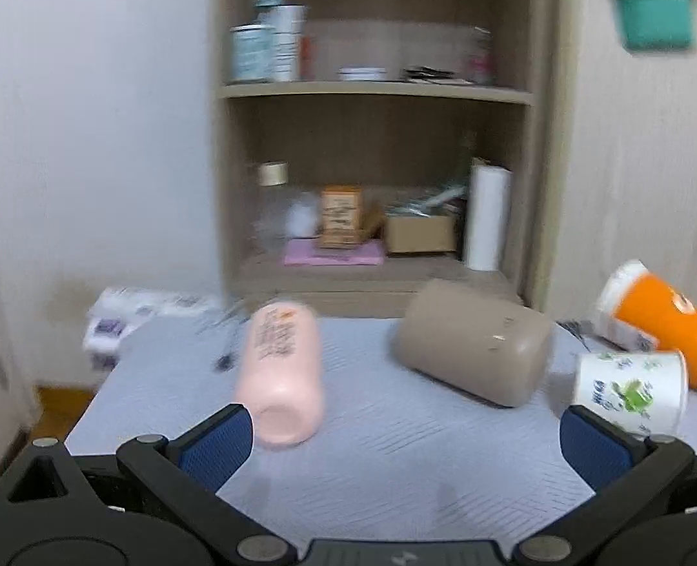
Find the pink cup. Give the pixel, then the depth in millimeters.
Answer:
(282, 376), 293 millimeters

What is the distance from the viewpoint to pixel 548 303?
704 millimetres

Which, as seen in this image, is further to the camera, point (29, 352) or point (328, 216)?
point (29, 352)

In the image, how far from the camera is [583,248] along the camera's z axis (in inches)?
26.27

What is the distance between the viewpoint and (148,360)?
0.41m

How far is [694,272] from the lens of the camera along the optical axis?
0.68 meters

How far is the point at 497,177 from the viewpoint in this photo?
75.0cm

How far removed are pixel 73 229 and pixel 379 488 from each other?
1.14 m

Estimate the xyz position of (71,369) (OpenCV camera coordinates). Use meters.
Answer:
(-0.850, 0.252, 1.281)

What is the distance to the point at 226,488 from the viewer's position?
0.27 m

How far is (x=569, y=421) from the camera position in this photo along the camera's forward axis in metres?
0.13

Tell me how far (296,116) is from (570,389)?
2.463ft

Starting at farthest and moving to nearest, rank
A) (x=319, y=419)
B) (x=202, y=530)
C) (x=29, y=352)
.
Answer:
(x=29, y=352)
(x=319, y=419)
(x=202, y=530)

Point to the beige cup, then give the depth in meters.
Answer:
[473,350], 0.328 meters

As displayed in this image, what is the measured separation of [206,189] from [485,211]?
0.62 metres

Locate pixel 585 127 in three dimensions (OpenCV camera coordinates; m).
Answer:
(0.328, -0.224, 0.598)

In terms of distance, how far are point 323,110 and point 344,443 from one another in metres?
0.75

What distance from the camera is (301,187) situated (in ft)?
3.18

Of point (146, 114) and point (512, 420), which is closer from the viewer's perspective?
point (512, 420)
